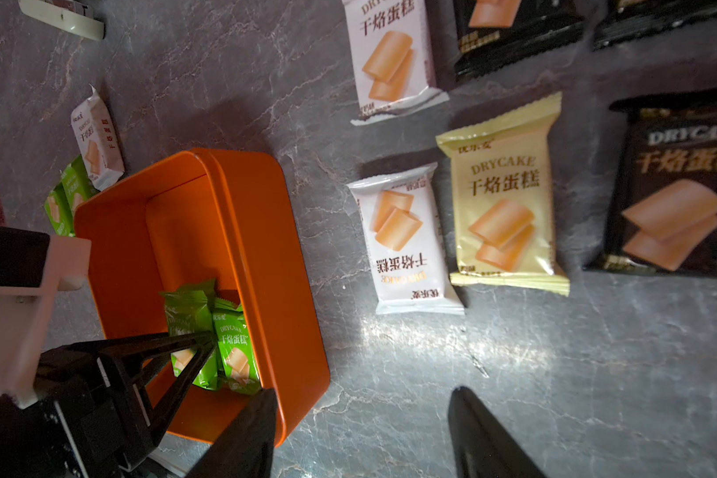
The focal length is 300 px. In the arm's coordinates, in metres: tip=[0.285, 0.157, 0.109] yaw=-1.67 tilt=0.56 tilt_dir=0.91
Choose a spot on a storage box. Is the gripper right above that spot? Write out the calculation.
Storage box: at (298, 346)
Where the gripper would land: (433, 307)
Offset right in the picture ≈ -0.086 m
Offset up in the picture ≈ -0.037 m
Picture right, in the arm's axes = (cos(yaw), sin(yaw)) = (cos(-1.67), sin(-1.67)) = (-0.099, -0.995)
Picture up, in the arm's axes = (-sin(yaw), cos(yaw)) = (0.995, -0.099)
Move = offset right · picture right + offset up · picture up = -0.086 · (-0.099, -0.995) + (-0.037) · (0.995, -0.099) = (-0.028, 0.089) m
Goal = tip + move = (0.285, 0.157) + (-0.028, 0.089) = (0.257, 0.246) m
Length of the move = √((-0.028)² + 0.089²) = 0.093 m
Lined up (within 0.02 m)? 0.093 ≥ 0.02, so no
